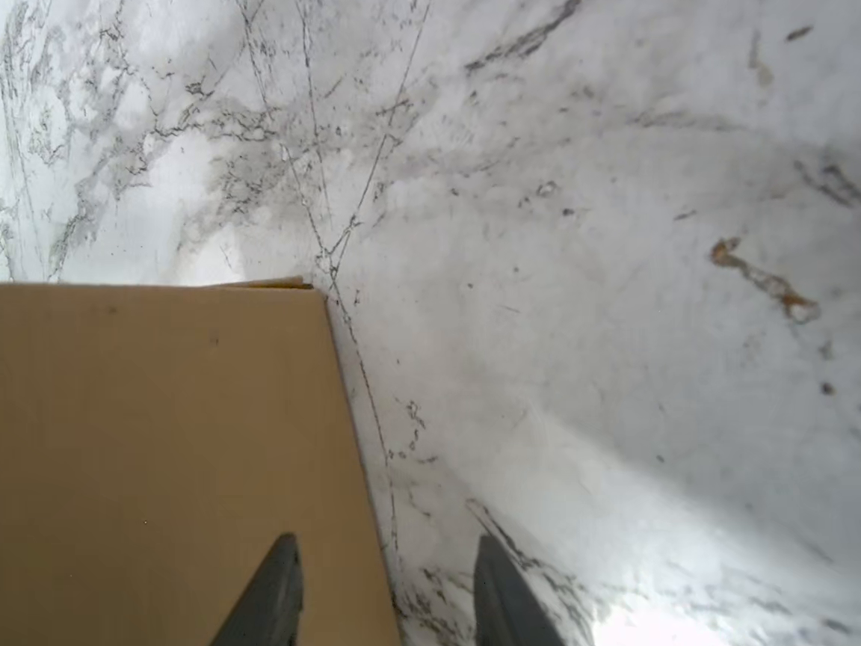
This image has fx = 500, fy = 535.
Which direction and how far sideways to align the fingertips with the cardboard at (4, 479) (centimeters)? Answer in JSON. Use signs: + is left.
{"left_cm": 7.3}
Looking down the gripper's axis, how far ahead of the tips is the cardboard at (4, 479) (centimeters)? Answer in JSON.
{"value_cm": 0.5}
